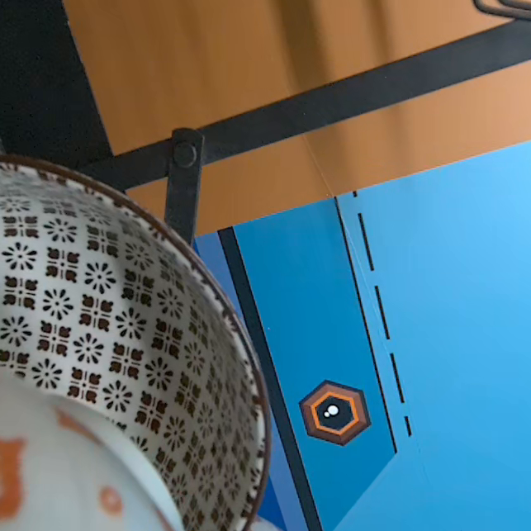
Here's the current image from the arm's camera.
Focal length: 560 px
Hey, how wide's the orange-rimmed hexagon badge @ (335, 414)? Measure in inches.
1.7 in or so.
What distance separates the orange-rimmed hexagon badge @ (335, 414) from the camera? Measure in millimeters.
Roughly 375 mm.
